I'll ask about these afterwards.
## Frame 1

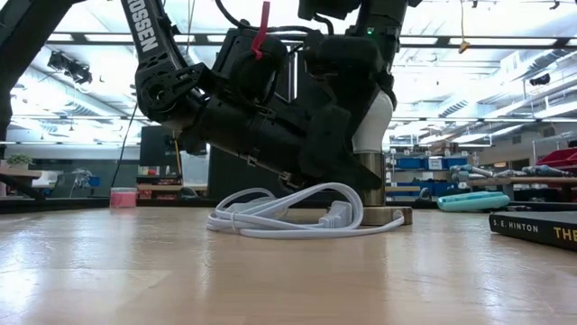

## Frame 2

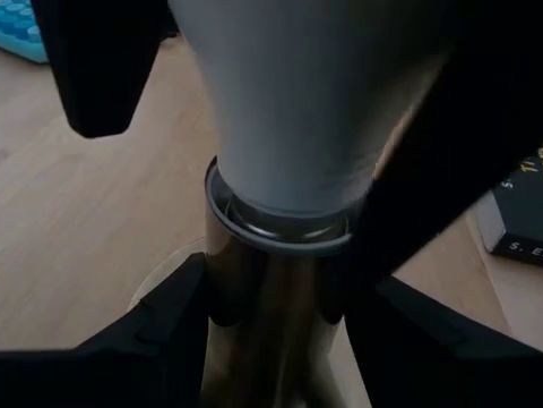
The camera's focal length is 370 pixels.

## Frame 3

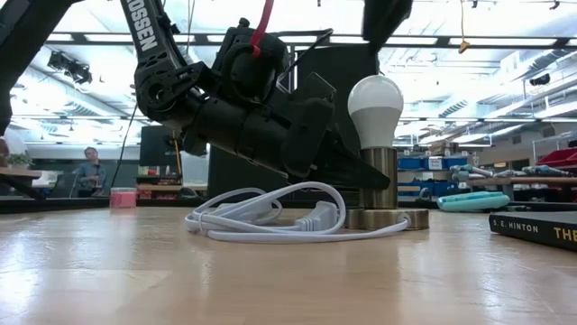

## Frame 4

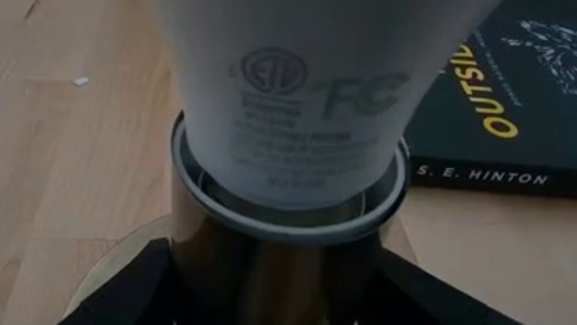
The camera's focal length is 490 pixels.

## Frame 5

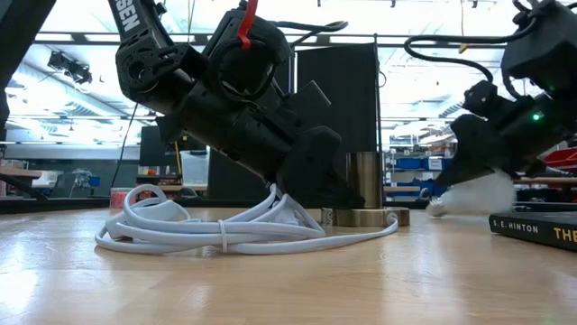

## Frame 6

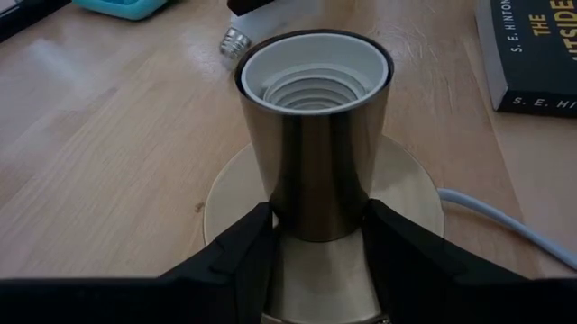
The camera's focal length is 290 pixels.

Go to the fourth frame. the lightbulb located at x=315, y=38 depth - 2.0in
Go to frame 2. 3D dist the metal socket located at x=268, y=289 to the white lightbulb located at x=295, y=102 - 1.7in
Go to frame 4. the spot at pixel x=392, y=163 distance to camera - 3.3in
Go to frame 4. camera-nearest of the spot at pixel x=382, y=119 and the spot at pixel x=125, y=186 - The spot at pixel x=382, y=119
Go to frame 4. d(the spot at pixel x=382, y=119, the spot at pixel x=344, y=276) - 1.2in
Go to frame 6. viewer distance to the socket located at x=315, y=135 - 2.7in
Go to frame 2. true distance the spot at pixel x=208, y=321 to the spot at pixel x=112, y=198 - 5.0in
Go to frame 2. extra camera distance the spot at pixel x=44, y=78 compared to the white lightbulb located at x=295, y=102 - 9.2in
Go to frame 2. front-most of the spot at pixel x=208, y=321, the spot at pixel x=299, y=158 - The spot at pixel x=299, y=158
